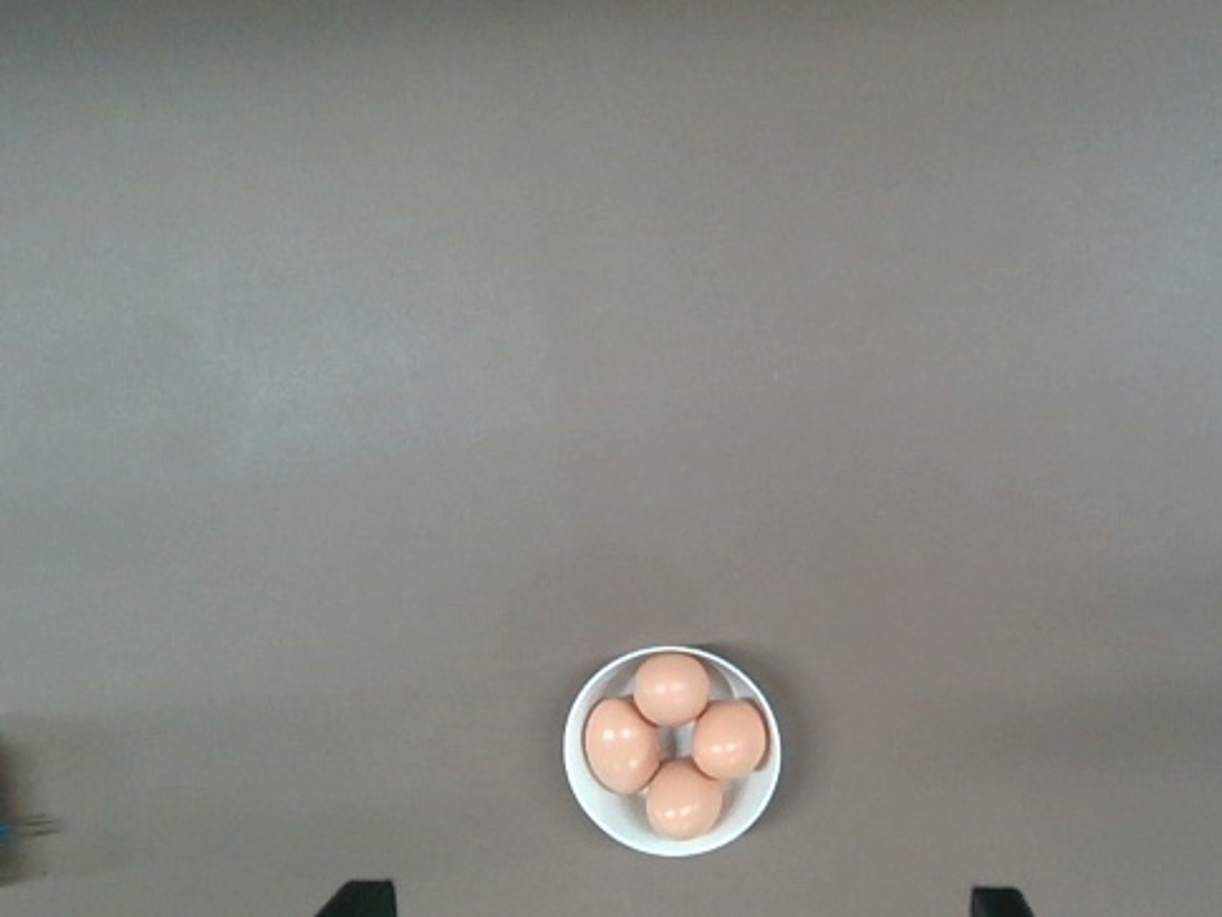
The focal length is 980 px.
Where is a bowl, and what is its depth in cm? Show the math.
Pixel: (617, 814)
Edges: (564, 751), (778, 751)
Apparent size = 778 - 564 = 214 px
Real size ~ 12.0 cm
Depth = focal length * real size / apparent size = 980 * 12.0 / 214 = 55.0 cm
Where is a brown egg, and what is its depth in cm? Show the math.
Pixel: (624, 743)
Edges: (589, 717), (650, 778)
Apparent size = sqrt((650 - 589)**2 + (778 - 717)**2) = 86 px
Real size ~ 4.7 cm
Depth = focal length * real size / apparent size = 980 * 4.7 / 86 = 53.6 cm
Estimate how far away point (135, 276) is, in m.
0.551
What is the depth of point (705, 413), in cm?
55.2
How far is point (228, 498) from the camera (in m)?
0.567
